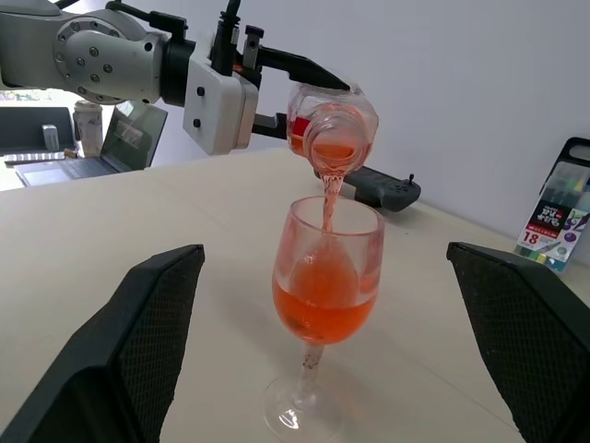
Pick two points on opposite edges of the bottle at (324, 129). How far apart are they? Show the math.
True size ≈ 5.7 cm
Edges: (287, 129), (376, 129)
Apparent size = 376 − 287 = 89 px
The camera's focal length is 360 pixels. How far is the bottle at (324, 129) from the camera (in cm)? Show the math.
Distance from the camera = focal length × true size / apparent size = 360 × 5.7 / 89 = 23.1 cm
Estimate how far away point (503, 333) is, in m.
0.078
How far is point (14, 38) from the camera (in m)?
0.226
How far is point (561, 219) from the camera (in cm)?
49.0
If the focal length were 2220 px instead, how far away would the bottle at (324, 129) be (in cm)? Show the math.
Distance from the camera = focal length × true size / apparent size = 2220 × 5.7 / 89 = 142.2 cm
